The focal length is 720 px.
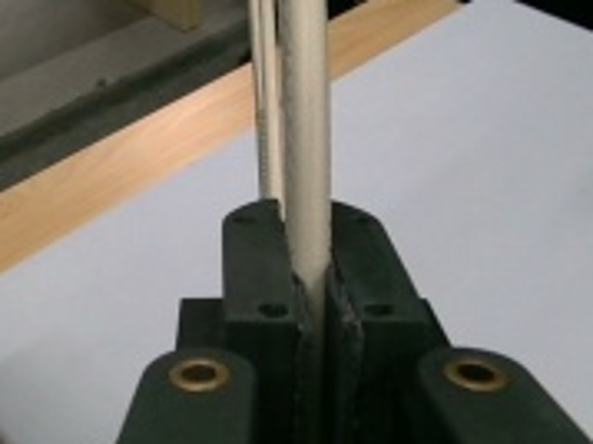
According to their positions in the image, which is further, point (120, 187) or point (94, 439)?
point (120, 187)

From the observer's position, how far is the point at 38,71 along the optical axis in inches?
66.71

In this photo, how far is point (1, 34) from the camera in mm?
1818

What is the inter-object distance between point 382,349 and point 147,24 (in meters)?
1.89

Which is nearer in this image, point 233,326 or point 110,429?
point 233,326

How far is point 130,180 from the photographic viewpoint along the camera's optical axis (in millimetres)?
556

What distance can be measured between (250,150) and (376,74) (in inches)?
5.96

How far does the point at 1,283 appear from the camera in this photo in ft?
1.49

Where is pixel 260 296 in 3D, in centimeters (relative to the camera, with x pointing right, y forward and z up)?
(-0.4, 8.4, -0.9)

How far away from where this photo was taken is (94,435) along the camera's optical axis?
0.38m

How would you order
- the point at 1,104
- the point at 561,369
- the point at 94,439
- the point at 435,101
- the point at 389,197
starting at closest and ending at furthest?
the point at 94,439 → the point at 561,369 → the point at 389,197 → the point at 435,101 → the point at 1,104

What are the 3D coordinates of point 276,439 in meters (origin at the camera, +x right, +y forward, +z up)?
(-0.002, 0.083, -0.025)

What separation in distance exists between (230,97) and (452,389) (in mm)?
581

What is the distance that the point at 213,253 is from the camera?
0.48 metres

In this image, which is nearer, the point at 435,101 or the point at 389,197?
the point at 389,197

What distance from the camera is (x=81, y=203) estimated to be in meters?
0.53

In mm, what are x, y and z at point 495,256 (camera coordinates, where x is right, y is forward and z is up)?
(128, 484, -23)

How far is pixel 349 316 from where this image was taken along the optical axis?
8.3 cm

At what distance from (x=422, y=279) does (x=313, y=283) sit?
0.39 meters

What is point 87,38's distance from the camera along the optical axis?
1804 mm

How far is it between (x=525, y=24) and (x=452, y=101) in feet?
0.50

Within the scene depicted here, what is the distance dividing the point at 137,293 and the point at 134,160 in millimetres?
156

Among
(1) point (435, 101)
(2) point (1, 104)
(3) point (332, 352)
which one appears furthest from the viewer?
(2) point (1, 104)
